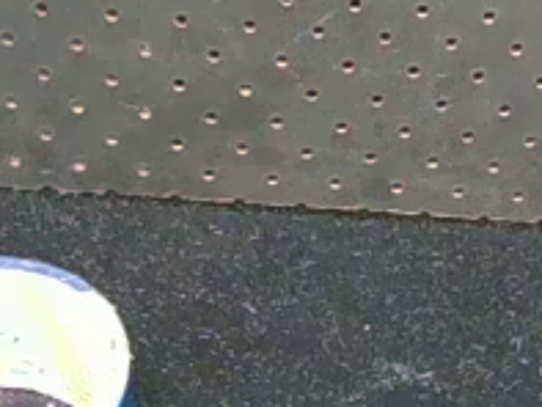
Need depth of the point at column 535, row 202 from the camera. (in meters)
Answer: 0.361 meters
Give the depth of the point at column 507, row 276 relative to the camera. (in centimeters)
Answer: 34.5 centimeters
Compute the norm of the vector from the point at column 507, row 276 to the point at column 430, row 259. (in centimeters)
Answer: 3.0 centimeters
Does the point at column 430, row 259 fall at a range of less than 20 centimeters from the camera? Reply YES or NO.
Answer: NO
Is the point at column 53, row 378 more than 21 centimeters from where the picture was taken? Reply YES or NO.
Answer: YES
